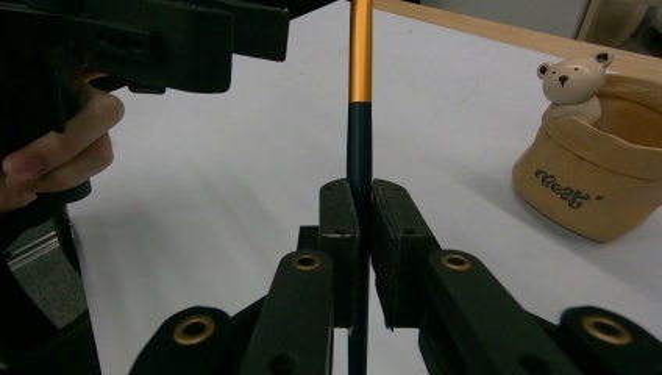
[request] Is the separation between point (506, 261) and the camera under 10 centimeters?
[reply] no
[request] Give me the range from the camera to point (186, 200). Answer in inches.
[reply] Around 11.7 inches.
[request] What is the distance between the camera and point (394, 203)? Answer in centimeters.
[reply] The depth is 8.4 centimeters.
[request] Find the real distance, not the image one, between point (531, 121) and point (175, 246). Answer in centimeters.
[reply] 32.3 centimeters or so.
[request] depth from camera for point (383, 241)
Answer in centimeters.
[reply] It's roughly 8.2 centimeters from the lens.
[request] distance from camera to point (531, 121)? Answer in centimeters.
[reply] Looks like 30.6 centimeters.
